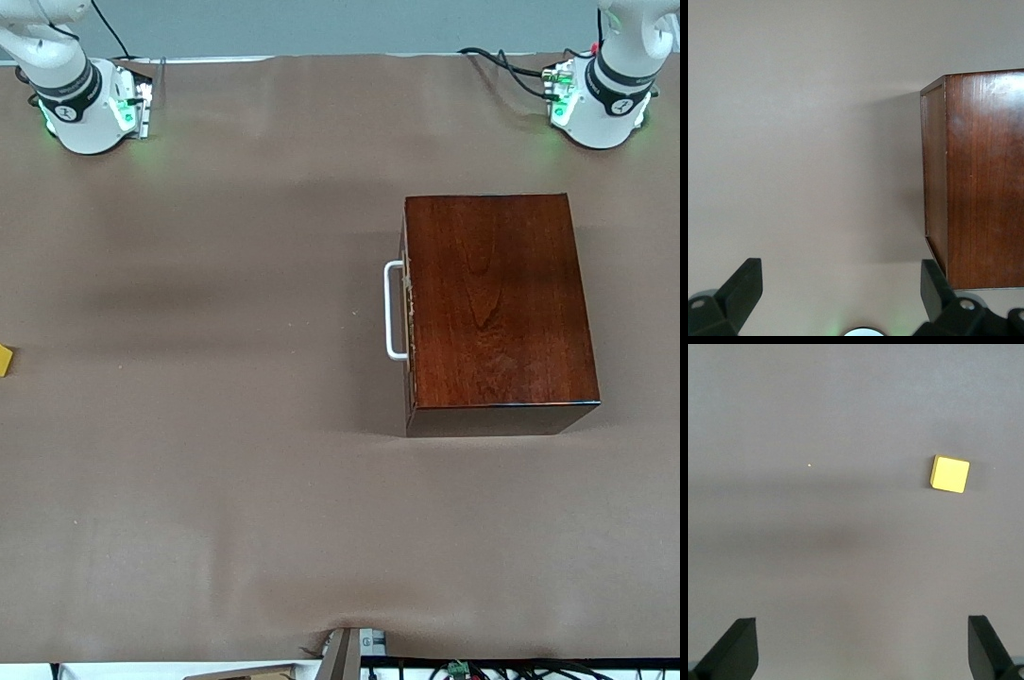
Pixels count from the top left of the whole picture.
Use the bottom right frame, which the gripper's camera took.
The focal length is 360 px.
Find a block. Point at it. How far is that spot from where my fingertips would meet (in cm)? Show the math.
Where the fingertips would meet: at (862, 622), depth ≈ 16.4 cm
Block: at (949, 473), depth ≈ 56.1 cm
Forward = object depth − fingertip depth = 56.1 − 16.4 = 39.7 cm
Right of the fingertips ≈ 10.9 cm
Down from the fingertips ≈ -8.9 cm
Straight-line distance = √(forward² + right² + down²) = √(39.7² + 10.9² + (-8.9)²) = 42.1 cm
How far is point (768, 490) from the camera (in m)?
0.618
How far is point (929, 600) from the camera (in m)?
0.648
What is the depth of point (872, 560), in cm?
63.7
